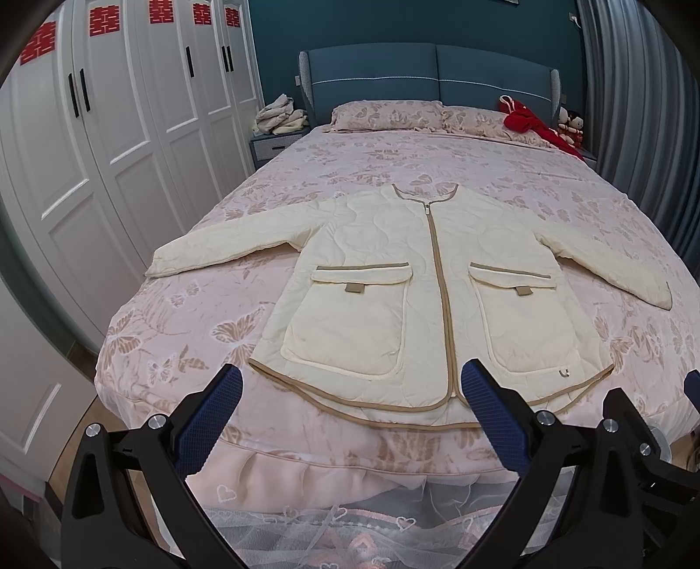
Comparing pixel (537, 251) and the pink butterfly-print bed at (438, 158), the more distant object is the pink butterfly-print bed at (438, 158).
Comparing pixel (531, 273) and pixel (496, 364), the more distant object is pixel (531, 273).
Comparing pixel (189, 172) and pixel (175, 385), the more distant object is pixel (189, 172).
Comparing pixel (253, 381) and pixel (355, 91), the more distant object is pixel (355, 91).
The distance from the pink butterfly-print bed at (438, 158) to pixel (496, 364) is 35.6 inches.
